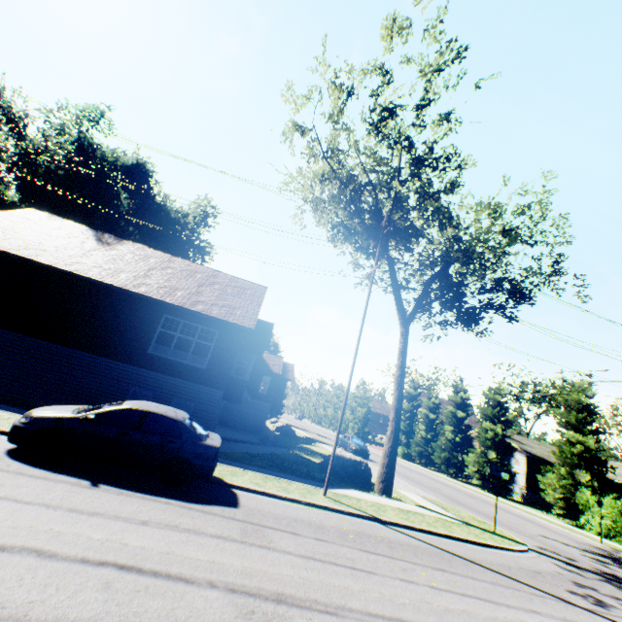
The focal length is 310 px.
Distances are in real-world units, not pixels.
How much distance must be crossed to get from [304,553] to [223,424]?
98.5 feet

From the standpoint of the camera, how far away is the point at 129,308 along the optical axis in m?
15.8

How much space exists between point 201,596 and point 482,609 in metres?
5.37

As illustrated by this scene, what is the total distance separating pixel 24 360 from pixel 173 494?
12.1 meters

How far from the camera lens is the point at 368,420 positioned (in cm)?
6344

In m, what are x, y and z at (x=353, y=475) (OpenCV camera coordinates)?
(2.15, 8.37, 15.80)

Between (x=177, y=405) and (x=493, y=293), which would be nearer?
(x=493, y=293)

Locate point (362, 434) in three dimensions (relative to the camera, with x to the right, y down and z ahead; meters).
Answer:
(10.30, 25.01, 62.78)

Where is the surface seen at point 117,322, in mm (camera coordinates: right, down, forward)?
(-9644, 556, 15469)

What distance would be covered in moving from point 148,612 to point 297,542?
12.1ft

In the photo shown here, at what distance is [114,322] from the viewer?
15.4 metres

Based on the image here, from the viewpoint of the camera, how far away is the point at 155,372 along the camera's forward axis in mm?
15312

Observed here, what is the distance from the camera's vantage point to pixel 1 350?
14062 mm

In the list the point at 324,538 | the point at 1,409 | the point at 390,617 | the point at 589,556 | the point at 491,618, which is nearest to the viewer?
the point at 390,617

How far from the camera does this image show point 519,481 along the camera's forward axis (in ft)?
104

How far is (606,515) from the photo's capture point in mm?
20281

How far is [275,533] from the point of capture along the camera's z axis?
6.75 metres

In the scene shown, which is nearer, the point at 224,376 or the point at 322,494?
the point at 322,494

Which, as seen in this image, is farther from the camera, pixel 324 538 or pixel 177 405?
pixel 177 405

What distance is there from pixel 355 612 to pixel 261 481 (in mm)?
6191

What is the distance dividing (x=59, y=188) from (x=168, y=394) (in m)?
31.9

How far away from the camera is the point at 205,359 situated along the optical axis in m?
39.6

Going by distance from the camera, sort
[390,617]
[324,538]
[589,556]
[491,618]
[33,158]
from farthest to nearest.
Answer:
[33,158]
[589,556]
[324,538]
[491,618]
[390,617]
